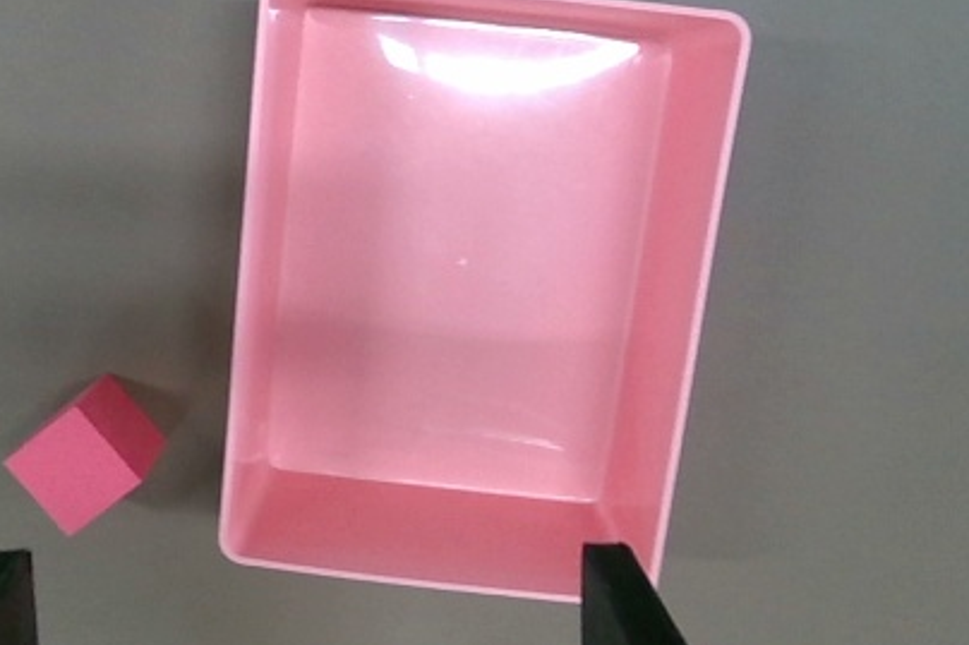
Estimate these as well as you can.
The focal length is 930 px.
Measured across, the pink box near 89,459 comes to 78 millimetres.
